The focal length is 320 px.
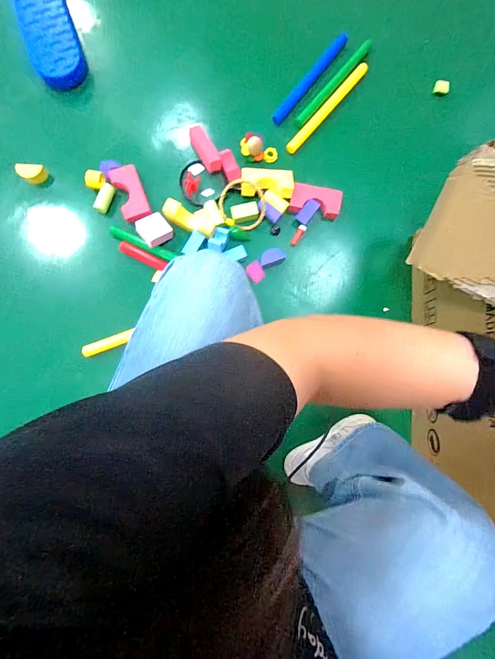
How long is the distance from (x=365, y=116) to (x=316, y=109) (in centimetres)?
18.6

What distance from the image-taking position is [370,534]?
0.370 metres

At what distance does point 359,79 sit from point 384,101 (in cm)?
11.1

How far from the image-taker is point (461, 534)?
32.8 centimetres

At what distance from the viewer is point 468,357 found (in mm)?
240

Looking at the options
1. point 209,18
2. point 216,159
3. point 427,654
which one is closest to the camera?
point 427,654

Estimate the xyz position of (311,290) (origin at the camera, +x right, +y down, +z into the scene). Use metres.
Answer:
(0.185, -0.112, 0.916)

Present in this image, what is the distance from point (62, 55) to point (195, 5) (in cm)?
43.0

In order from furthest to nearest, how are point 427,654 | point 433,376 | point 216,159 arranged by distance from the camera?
point 216,159 → point 427,654 → point 433,376

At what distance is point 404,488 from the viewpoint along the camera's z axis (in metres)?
0.380

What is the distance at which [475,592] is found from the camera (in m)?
0.315

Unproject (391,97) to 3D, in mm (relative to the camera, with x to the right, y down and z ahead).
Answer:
(465, -753, 1031)

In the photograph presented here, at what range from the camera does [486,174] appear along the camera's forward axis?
1.874 feet

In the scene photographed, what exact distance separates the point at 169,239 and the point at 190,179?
186 mm

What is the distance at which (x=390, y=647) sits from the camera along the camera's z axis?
0.333 m

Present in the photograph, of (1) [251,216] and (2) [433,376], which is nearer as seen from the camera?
(2) [433,376]

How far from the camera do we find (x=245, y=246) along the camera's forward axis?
2.950 feet

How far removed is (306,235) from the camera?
922 millimetres

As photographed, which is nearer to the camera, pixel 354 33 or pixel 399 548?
pixel 399 548

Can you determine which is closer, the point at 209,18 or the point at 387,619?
the point at 387,619

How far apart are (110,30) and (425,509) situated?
4.770 feet

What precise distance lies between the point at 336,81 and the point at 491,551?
1190mm

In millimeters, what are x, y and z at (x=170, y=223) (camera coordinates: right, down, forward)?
(-212, -291, 876)
